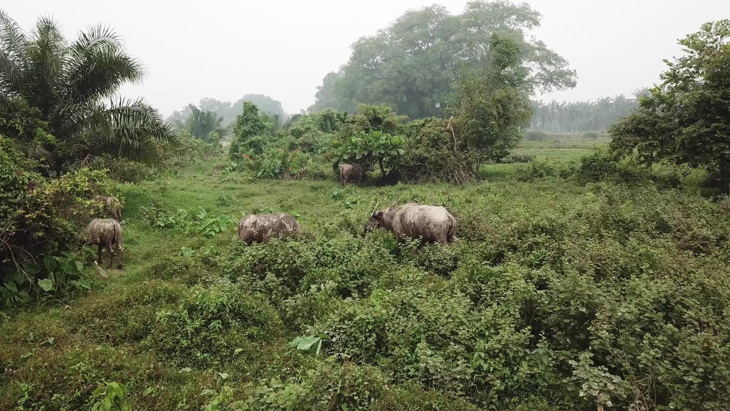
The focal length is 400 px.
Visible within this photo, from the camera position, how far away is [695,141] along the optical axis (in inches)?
466

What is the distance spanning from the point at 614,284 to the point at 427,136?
13486 millimetres

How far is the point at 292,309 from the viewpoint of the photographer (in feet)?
19.2

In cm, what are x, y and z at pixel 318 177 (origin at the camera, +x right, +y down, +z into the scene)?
(-237, -144, 2031)

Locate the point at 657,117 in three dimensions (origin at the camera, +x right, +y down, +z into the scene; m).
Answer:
(9.67, -2.93, 13.23)

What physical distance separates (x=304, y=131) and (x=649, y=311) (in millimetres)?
26394

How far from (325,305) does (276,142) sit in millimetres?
24452

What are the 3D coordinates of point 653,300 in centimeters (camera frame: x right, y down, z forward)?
(331, 109, 459)

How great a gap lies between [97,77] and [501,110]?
15112 millimetres

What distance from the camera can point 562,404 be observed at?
3.94m

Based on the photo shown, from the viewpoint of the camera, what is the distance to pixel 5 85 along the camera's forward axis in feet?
35.3

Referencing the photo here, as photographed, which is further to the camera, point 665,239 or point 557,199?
point 557,199

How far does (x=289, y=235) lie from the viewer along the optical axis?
27.6 ft

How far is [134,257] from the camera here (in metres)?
8.84

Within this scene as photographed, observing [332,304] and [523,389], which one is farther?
[332,304]

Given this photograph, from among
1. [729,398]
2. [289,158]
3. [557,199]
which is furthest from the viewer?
[289,158]

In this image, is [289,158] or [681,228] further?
[289,158]

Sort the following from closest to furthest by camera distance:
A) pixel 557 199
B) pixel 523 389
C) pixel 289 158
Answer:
1. pixel 523 389
2. pixel 557 199
3. pixel 289 158

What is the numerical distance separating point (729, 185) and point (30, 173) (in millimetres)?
17131

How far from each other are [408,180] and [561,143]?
2619 centimetres

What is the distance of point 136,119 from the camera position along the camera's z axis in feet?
41.8

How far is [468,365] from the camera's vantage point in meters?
4.29

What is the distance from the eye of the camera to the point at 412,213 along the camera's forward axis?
885 centimetres
